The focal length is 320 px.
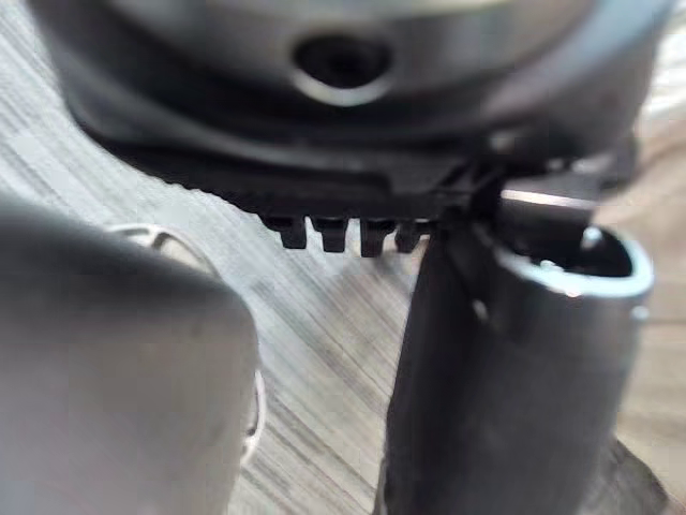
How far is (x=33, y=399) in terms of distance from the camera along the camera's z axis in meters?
0.09

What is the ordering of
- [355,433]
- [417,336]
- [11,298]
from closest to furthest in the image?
[417,336] < [11,298] < [355,433]

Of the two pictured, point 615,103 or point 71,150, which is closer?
point 615,103

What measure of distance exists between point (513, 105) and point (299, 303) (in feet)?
1.95

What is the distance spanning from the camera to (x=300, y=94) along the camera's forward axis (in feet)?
0.14

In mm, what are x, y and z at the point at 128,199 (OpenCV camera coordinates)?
(-376, -125, 526)

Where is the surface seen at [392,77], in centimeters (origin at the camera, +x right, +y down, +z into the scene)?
(0.5, -2.6, 4.3)

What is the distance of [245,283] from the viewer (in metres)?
0.58

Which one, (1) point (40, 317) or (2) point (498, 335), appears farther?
(1) point (40, 317)

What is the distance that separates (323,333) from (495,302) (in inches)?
23.88

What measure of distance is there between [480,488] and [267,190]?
6.2 centimetres

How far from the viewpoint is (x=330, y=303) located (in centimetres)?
63.6

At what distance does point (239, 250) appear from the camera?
57.9 centimetres

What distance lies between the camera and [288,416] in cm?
63.2

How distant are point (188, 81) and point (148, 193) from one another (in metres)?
0.60

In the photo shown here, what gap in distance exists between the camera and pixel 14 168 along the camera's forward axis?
18.82 inches

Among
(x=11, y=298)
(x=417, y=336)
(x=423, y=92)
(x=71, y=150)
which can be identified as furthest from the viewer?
(x=71, y=150)

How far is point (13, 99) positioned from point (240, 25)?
709 millimetres

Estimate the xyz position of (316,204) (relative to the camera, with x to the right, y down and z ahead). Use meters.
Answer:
(-0.008, -0.014, 0.064)

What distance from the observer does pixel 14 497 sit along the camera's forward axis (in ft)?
0.26

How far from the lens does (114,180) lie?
519mm

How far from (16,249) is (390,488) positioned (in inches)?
4.87

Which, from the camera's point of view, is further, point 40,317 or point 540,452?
point 40,317
